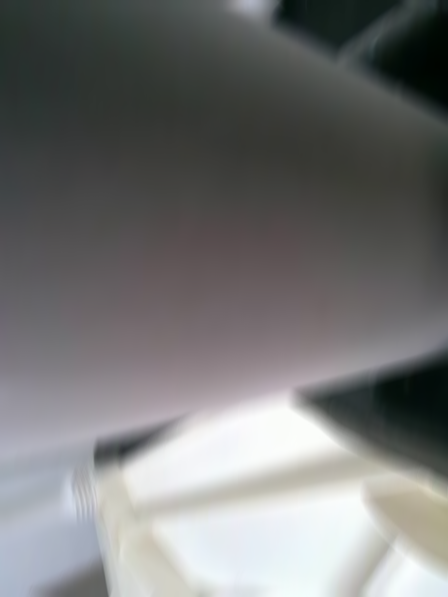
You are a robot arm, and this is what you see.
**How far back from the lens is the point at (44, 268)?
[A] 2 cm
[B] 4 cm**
[B]

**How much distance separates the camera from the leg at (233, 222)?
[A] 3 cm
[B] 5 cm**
[B]

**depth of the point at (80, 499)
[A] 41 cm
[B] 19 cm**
[A]

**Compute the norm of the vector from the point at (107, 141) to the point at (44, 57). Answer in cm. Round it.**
1 cm

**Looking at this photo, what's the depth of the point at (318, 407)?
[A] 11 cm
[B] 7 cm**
[B]

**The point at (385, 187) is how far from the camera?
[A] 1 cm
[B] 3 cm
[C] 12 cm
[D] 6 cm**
[D]

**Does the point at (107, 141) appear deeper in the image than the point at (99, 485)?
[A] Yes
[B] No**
[B]

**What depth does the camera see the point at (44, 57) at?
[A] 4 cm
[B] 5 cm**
[A]

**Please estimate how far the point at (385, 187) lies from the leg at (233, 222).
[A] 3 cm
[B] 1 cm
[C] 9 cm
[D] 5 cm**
[A]

